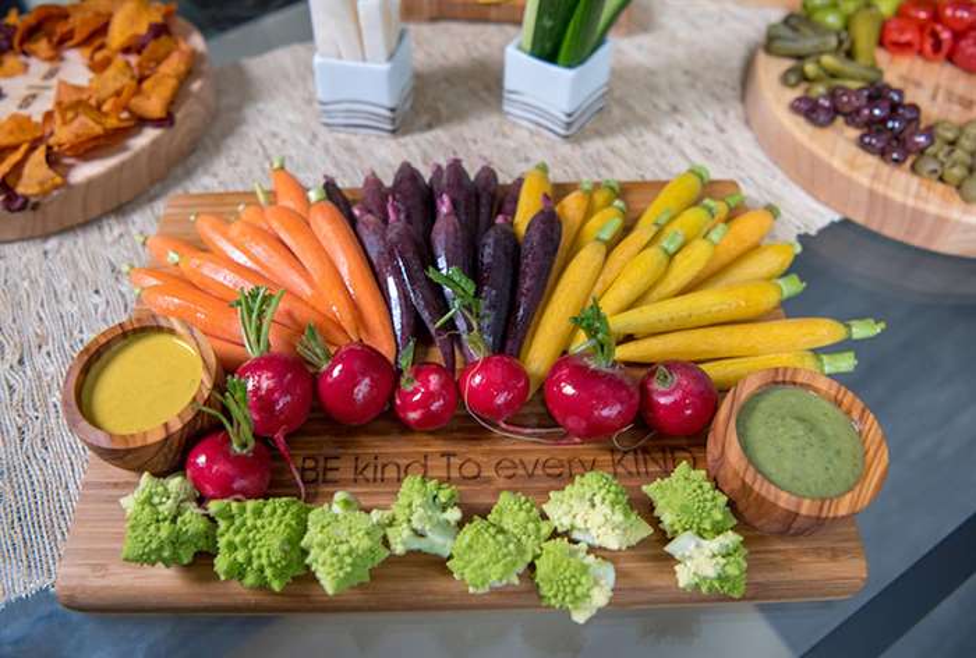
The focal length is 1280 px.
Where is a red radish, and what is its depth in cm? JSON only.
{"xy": [272, 375], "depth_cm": 58.5}
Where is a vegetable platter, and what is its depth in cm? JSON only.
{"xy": [476, 488], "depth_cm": 59.9}
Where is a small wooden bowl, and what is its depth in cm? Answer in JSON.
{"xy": [767, 494], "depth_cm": 55.1}
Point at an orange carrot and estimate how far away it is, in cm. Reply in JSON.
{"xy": [353, 271], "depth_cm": 65.3}
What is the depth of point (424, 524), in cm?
55.6
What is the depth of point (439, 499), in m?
0.568
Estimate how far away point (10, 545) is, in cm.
59.8
